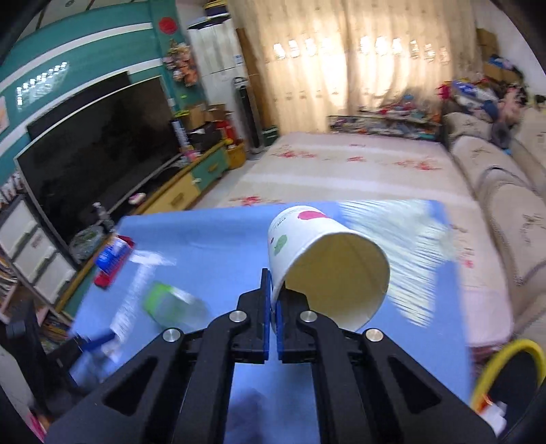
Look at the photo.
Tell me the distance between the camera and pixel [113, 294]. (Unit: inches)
10.8 in
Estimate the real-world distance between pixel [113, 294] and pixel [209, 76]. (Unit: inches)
96.7 in
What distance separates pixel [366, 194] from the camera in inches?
46.1 in
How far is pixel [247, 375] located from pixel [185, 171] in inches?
68.2 in
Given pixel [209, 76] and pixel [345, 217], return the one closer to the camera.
pixel [345, 217]
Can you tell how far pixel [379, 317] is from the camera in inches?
7.2 in
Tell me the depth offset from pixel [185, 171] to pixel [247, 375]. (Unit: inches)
-57.8 in
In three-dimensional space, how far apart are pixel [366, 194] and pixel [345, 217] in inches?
40.5 in
